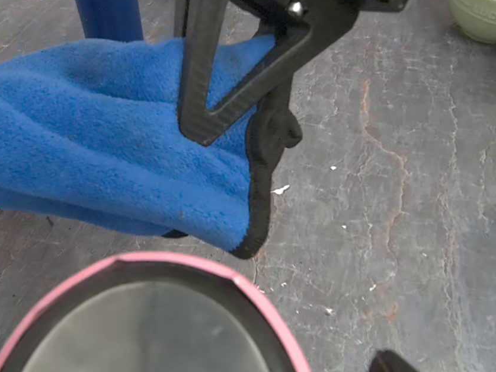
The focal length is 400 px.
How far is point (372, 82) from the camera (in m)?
0.440
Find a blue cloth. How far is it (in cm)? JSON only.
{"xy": [56, 135], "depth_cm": 15.4}
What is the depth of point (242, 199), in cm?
16.3
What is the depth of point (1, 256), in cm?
33.7
